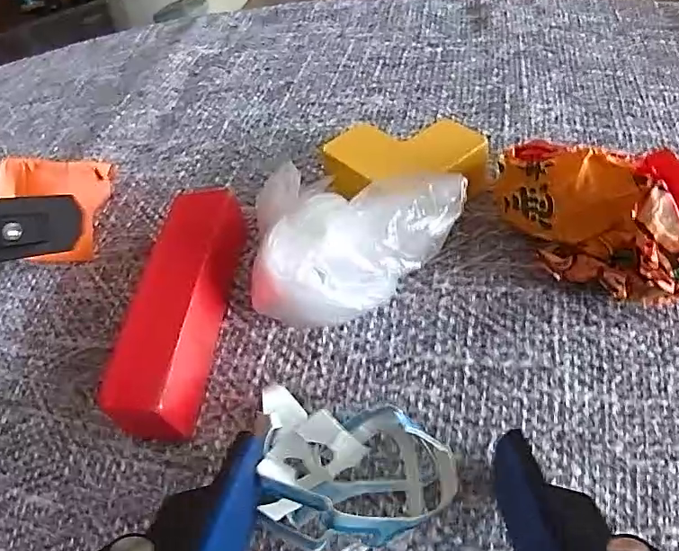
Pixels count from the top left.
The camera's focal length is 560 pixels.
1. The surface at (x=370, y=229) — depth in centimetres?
13.6 centimeters
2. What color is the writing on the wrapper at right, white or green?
Black
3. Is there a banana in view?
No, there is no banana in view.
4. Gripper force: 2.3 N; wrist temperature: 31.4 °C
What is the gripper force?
The gripper force is 2.3 N.
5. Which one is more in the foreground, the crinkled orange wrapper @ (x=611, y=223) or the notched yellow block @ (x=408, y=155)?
the crinkled orange wrapper
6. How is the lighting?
Bright and fairly even
